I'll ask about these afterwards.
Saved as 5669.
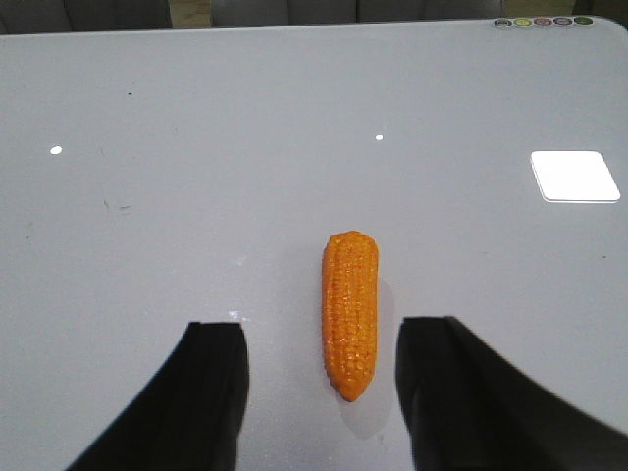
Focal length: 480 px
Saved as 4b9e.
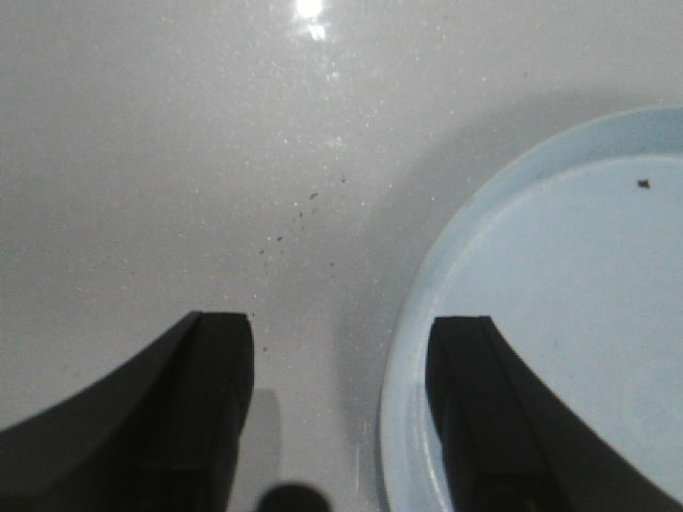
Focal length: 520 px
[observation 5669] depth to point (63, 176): 528 mm
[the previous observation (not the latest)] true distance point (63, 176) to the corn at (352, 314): 368 mm
